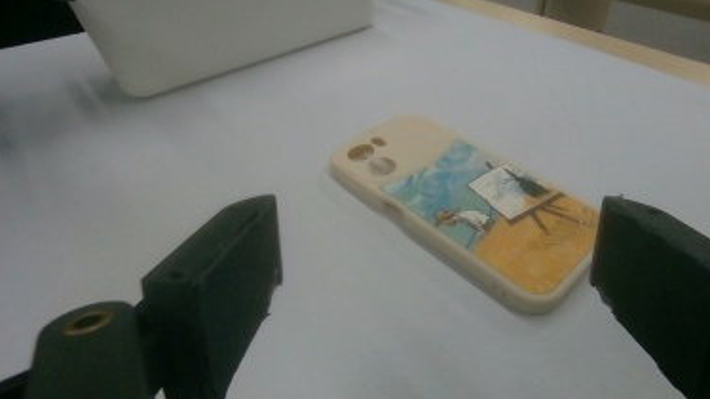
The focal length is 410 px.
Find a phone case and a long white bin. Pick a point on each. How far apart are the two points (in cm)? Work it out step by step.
Phone case: pixel (507, 225), depth ≈ 21.7 cm
Long white bin: pixel (183, 21), depth ≈ 34.2 cm
Difference across the image ≈ 28.6 cm
Depth difference = 34.2 - 21.7 = 12.5 cm
Straight-line distance = sqrt(difference across the image^2 + depth difference^2) = sqrt(28.6^2 + 12.5^2) = 31.2 cm
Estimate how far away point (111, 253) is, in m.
0.230
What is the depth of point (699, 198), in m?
0.248
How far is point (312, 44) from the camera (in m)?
0.435
